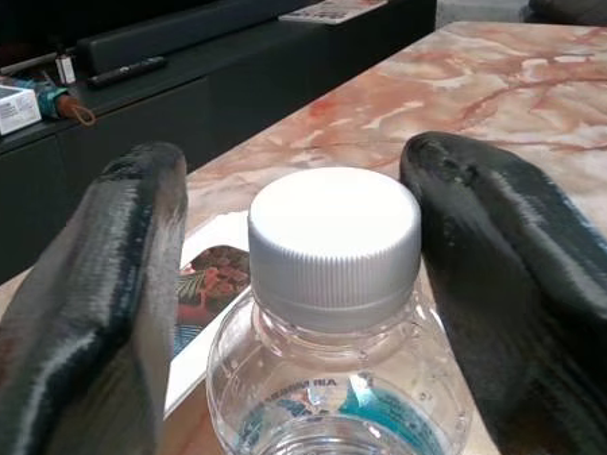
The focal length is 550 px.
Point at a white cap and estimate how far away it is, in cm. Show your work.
Pixel: (333, 231)
Edge pixels: (250, 249), (420, 249)
Size in the image = 420 − 250 = 170 px
Actual size ≈ 2.6 cm
Depth = focal length × actual size ÷ size in the image = 550 × 2.6 ÷ 170 = 8.4 cm
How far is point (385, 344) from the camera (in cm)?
8.6
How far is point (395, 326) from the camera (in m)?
0.085
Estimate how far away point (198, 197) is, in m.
0.385
